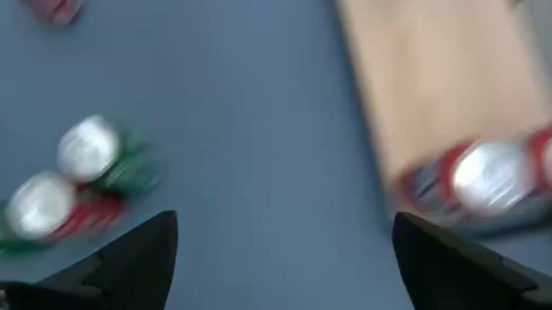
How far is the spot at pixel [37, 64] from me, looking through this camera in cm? Approx. 45.0cm
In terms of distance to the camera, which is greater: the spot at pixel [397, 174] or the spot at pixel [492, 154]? The spot at pixel [397, 174]
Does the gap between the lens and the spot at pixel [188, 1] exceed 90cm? Nope
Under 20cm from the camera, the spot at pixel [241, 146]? Nope
